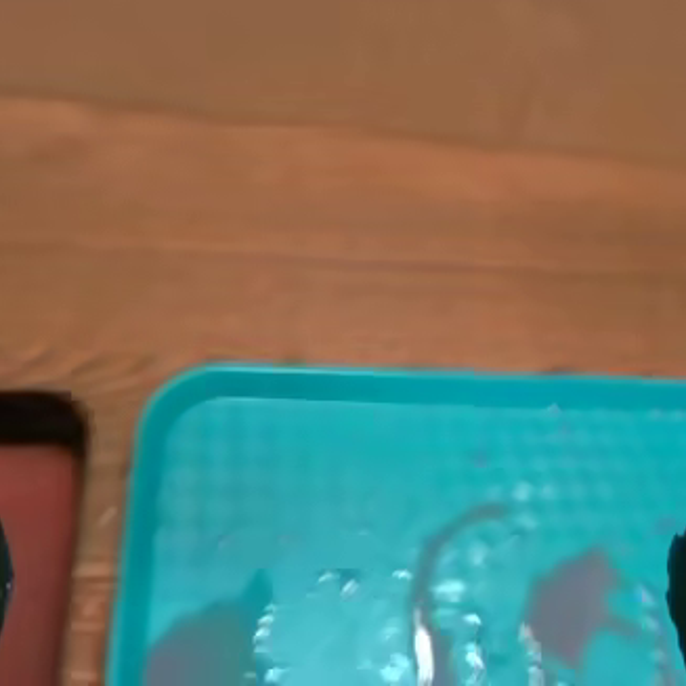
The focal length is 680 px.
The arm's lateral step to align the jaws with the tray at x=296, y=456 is 2.6 centimeters left.
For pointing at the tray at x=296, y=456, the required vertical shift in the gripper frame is down.
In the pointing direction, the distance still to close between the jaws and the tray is 23.4 centimeters.
